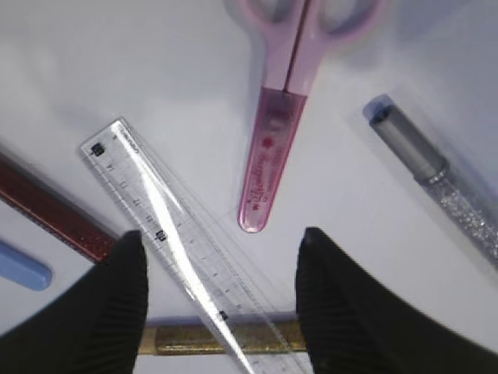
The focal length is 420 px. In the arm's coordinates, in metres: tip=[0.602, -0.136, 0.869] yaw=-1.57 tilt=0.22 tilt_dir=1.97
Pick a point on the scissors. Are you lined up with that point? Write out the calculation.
Scissors: at (297, 41)
Spot straight below the gripper: (248, 136)
Gap right in the picture ≈ 0.017 m
Gap up in the picture ≈ 0.041 m
Picture right, in the arm's axes = (cos(yaw), sin(yaw)) = (cos(-1.57), sin(-1.57)) = (0.001, -1.000)
Picture up, in the arm's axes = (-sin(yaw), cos(yaw)) = (1.000, 0.001)
Move = gap right * picture right + gap up * picture up = 0.017 * (0.001, -1.000) + 0.041 * (1.000, 0.001) = (0.041, -0.017) m
Target = tip + move = (0.602, -0.136) + (0.041, -0.017) = (0.643, -0.153) m
Distance to move = sqrt(0.041^2 + (-0.017)^2) = 0.044 m
Lined up (within 0.02 m)? 0.044 >= 0.02, so no
